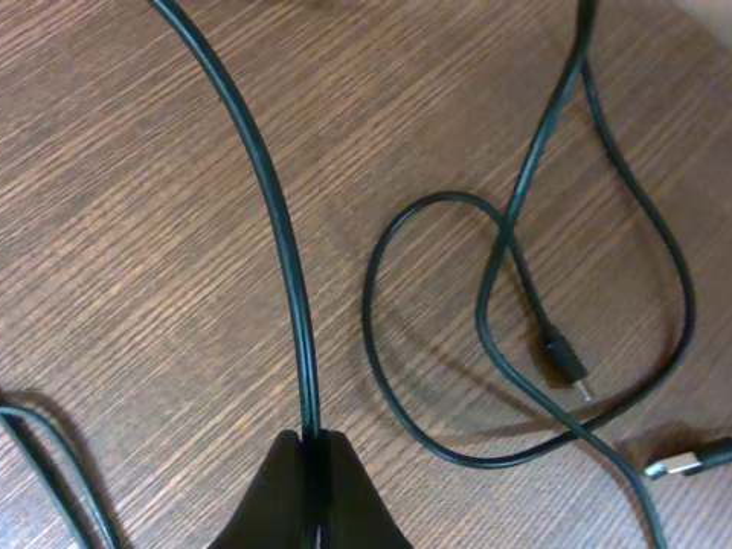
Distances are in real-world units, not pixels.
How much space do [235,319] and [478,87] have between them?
5.36 inches

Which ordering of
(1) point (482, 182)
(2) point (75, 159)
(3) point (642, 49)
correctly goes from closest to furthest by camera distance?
(2) point (75, 159) < (1) point (482, 182) < (3) point (642, 49)

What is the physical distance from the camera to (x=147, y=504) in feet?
0.510

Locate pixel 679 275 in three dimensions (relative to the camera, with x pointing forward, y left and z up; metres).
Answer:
(0.207, -0.122, 0.000)

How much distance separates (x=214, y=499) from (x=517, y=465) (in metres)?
0.106

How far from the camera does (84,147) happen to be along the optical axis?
0.174 m

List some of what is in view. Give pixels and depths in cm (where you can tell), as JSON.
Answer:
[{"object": "small plug", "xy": [561, 362], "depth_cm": 18.6}, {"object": "cables", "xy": [368, 322]}]

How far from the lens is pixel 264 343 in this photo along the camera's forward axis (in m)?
0.173

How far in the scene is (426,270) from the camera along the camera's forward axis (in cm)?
18.9

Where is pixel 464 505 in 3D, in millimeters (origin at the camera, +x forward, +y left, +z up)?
(174, -33, -80)

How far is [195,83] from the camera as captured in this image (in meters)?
0.187

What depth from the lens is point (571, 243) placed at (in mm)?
202

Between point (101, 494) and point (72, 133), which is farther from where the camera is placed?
point (72, 133)

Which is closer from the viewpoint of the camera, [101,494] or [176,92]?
[101,494]

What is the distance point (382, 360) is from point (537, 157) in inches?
4.09

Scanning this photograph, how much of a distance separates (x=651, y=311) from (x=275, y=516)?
18.6 cm

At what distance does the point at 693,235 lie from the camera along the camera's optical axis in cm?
21.2

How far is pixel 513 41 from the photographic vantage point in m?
0.217
